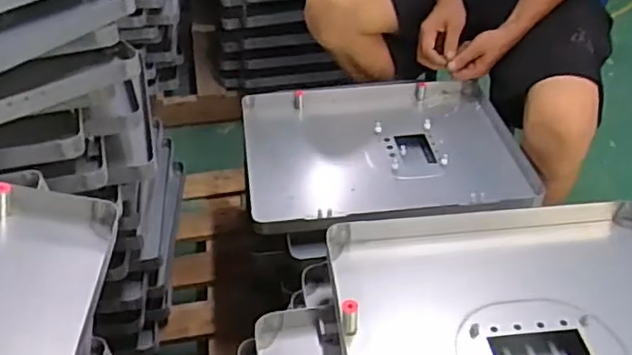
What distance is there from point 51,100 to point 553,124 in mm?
745

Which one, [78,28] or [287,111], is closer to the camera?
[78,28]

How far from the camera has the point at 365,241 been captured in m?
0.755

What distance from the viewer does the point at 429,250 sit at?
0.723 m

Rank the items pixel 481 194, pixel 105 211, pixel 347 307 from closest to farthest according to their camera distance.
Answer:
1. pixel 347 307
2. pixel 105 211
3. pixel 481 194

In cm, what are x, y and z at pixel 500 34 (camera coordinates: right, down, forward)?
(34.2, -26.5, 116.1)

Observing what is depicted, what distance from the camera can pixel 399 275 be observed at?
2.458ft

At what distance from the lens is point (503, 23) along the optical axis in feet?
3.886

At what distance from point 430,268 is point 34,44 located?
55.9 cm

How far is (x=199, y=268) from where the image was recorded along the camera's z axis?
1.379m

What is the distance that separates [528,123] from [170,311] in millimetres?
718

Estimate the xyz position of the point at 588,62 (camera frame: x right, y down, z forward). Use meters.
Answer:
(0.470, -0.197, 1.076)

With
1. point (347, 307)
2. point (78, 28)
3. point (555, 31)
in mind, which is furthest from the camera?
point (555, 31)

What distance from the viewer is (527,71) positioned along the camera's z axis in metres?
1.145

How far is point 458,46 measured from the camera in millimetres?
1184

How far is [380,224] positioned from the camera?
751 millimetres

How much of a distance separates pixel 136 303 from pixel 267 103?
17.32 inches

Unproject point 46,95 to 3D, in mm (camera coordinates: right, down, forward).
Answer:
(-324, -99, 752)

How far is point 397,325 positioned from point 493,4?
2.417 feet

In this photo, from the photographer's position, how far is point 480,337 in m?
0.562

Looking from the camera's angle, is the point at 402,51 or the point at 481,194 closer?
the point at 481,194

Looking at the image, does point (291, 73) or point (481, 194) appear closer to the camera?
point (481, 194)

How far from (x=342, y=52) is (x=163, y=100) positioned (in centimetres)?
71.5
